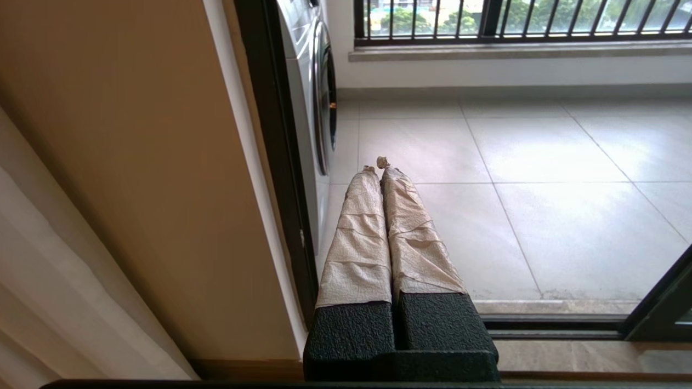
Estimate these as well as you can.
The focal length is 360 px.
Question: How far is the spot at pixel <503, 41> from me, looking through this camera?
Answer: 236.4 centimetres

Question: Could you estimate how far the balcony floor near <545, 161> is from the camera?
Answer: 181.8 centimetres

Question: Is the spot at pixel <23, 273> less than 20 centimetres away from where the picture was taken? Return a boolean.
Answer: False

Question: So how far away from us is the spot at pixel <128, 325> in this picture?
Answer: 67.2 centimetres

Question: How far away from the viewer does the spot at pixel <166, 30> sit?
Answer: 40.3 centimetres

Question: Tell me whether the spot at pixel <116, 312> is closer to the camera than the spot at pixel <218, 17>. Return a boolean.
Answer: False

